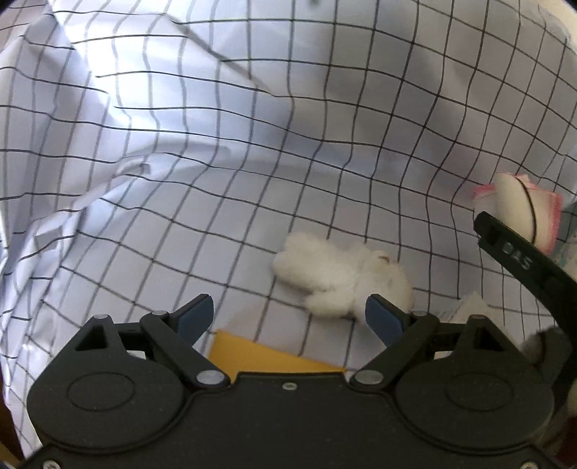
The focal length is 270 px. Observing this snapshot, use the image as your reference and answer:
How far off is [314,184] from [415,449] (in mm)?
244

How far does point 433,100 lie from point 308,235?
0.167 metres

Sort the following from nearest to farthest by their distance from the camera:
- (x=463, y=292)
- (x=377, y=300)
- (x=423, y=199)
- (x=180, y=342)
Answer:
(x=180, y=342) < (x=377, y=300) < (x=463, y=292) < (x=423, y=199)

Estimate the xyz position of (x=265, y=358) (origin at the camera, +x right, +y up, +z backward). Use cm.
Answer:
(-1.5, -7.1, -14.4)

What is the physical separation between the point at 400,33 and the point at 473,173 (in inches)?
6.42

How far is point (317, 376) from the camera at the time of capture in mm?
60

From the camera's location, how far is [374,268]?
178 millimetres

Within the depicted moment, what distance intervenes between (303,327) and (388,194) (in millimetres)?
164

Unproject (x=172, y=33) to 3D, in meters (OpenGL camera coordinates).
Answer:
(-0.098, 0.165, -0.157)

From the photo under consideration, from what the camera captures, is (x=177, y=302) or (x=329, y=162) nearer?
(x=177, y=302)

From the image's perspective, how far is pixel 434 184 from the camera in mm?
265

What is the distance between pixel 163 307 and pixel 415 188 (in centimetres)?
27.2

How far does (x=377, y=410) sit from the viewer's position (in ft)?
0.156

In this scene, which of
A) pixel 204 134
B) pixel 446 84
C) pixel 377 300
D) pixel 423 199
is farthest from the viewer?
pixel 423 199

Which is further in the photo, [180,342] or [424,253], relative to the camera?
[424,253]

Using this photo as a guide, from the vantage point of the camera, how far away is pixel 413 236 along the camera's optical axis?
0.243 metres

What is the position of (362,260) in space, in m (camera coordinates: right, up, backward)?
(0.051, -0.018, -0.188)

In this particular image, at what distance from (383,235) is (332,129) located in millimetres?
110

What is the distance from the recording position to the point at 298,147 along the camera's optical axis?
0.831ft

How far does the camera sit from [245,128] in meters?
0.241

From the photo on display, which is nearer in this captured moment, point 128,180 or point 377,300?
point 377,300

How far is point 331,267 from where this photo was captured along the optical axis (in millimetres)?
193

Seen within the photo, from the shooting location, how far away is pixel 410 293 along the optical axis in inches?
6.92
